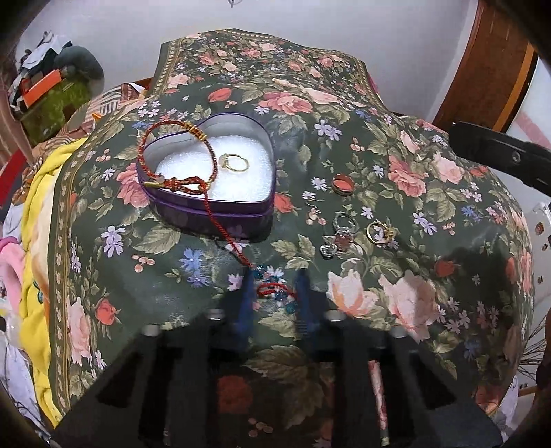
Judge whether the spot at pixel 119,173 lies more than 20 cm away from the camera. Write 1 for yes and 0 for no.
0
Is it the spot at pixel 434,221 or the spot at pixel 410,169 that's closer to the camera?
I'd say the spot at pixel 434,221.
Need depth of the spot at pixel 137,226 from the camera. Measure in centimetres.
12.6 cm.
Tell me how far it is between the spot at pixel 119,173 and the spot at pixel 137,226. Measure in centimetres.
Around 6.1 cm.
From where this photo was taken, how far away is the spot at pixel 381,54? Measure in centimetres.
Somewhere near 112.3 cm.
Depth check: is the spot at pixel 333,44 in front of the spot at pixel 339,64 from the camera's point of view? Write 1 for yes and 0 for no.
0
